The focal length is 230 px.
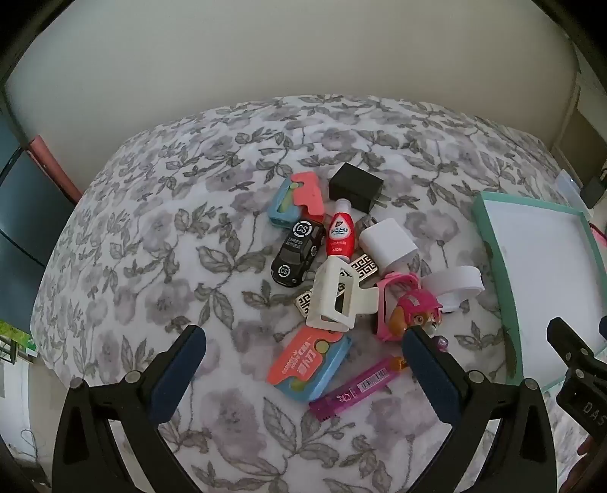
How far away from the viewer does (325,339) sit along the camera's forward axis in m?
0.17

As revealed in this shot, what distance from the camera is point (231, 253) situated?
243 mm

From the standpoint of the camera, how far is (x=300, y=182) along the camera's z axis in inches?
10.01

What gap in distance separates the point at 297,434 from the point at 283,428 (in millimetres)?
13

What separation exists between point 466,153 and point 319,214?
26.0 centimetres

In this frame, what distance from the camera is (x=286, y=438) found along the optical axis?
15.1 cm

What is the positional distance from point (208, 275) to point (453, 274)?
232mm

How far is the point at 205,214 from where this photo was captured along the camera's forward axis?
0.28 metres

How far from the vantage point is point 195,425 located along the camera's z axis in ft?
0.53

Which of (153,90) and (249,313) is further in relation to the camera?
(153,90)

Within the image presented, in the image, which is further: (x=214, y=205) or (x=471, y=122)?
(x=471, y=122)

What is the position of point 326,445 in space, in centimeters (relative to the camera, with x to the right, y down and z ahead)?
(2.0, 15.0, 14.5)

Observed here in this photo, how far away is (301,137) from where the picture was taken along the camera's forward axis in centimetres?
32.3

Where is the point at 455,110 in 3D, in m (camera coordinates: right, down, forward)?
(0.321, -0.315, 0.334)

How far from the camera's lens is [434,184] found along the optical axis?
0.816 ft

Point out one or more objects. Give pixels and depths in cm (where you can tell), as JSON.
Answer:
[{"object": "white hair clip", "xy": [336, 300]}, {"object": "purple lead tube", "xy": [359, 389], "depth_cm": 15.6}, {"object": "black toy car", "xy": [297, 255], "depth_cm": 20.6}, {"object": "white charger", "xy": [388, 245], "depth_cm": 19.3}, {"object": "red bottle", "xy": [340, 232], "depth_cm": 21.3}, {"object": "black charger", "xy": [356, 187], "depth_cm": 22.9}]

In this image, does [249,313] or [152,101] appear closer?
[249,313]

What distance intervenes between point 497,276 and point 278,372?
0.23 metres
